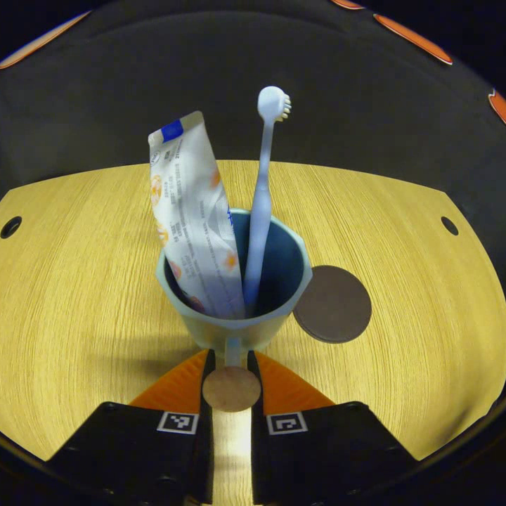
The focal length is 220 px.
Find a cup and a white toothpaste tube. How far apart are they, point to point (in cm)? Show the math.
Cup: pixel (228, 336), depth ≈ 10.7 cm
White toothpaste tube: pixel (190, 206), depth ≈ 9.4 cm
Offset in the image plane ≈ 7.2 cm
Depth offset = 10.7 - 9.4 = 1.3 cm
Straight-line distance = √(offset in the image plane² + depth offset²) = √(7.2² + 1.3²) = 7.3 cm
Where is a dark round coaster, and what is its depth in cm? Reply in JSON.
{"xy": [334, 310], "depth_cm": 20.1}
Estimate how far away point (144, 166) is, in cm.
33.8
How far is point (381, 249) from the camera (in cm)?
25.0
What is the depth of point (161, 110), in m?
0.246
